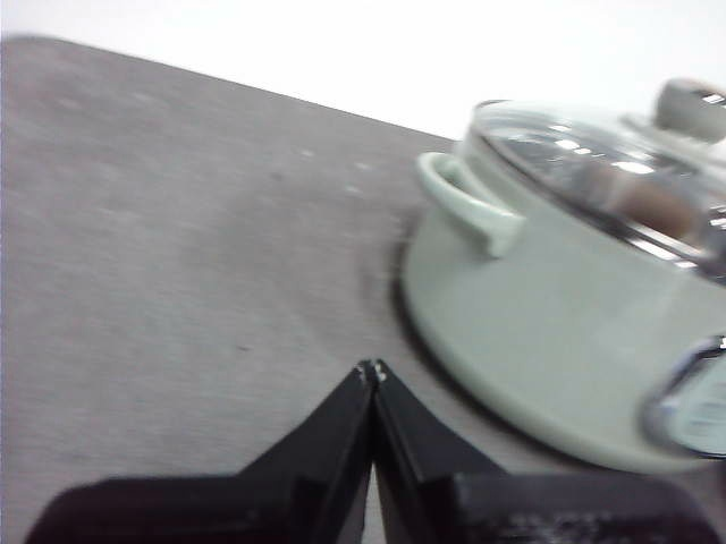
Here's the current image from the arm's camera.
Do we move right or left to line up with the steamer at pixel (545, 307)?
My answer: right.

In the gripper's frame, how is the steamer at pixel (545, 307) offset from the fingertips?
Move 8.5 cm right, 3.3 cm down and 11.6 cm forward.

